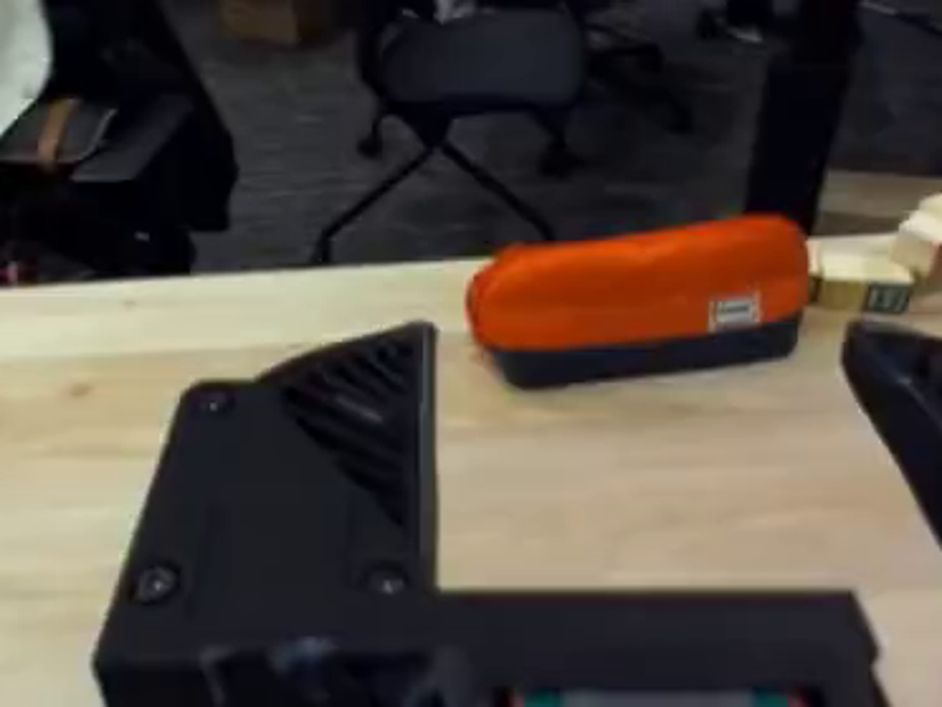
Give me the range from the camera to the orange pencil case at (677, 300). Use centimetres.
60.7 centimetres

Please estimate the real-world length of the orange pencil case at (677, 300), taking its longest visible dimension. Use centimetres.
23.0 centimetres

